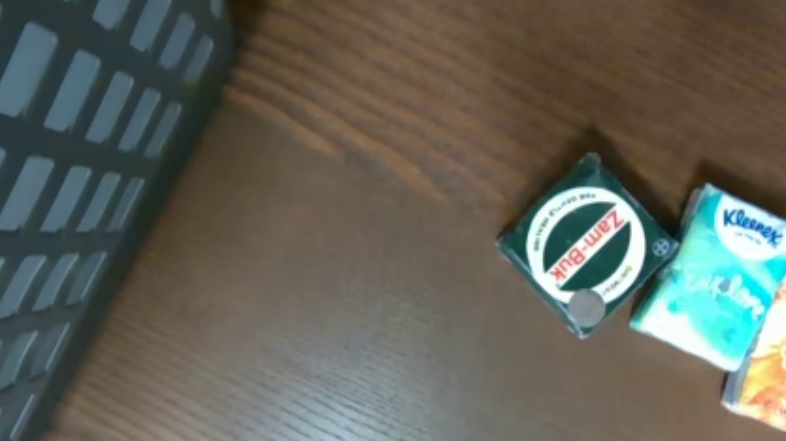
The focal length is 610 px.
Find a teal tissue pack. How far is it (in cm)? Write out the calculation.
Pixel: (705, 304)
Endpoints: (684, 348), (753, 206)
Size in the image = sqrt((753 - 684)**2 + (348 - 206)**2) = 158 px
Real size ~ 7.3 cm
Depth = focal length * real size / size in the image = 610 * 7.3 / 158 = 28.2 cm
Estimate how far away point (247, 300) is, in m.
0.314
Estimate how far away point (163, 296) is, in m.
0.315
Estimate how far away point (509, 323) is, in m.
0.313
